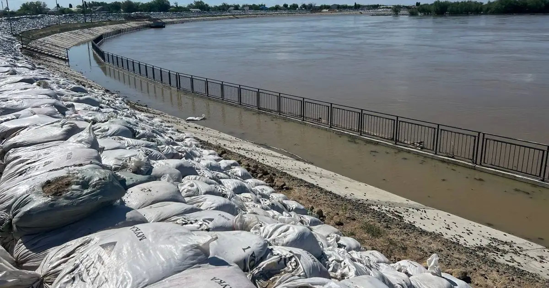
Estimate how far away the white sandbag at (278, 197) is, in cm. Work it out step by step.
Edges: (268, 195), (288, 199)
Actual span ≈ 31.1 cm
Span in pixels = sqrt((288 - 268)^2 + (199 - 195)^2) = 20 px
Focal length ≈ 420 px
Distance from the camera = focal length * actual span / span in pixels = 420 * 31.1 / 20 = 653.1 cm
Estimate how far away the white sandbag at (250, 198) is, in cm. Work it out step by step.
Edges: (238, 196), (259, 198)
Actual span ≈ 28.4 cm
Span in pixels = sqrt((259 - 238)^2 + (198 - 196)^2) = 21 px
Distance from the camera = focal length * actual span / span in pixels = 420 * 28.4 / 21 = 568.0 cm
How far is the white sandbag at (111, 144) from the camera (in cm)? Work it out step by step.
Edges: (99, 146), (123, 144)
Actual span ≈ 32.4 cm
Span in pixels = sqrt((123 - 99)^2 + (146 - 144)^2) = 24 px
Distance from the camera = focal length * actual span / span in pixels = 420 * 32.4 / 24 = 567.0 cm
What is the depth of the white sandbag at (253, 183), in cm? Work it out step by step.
Edges: (244, 180), (266, 184)
Actual span ≈ 38.1 cm
Span in pixels = sqrt((266 - 244)^2 + (184 - 180)^2) = 22 px
Distance from the camera = focal length * actual span / span in pixels = 420 * 38.1 / 22 = 727.4 cm
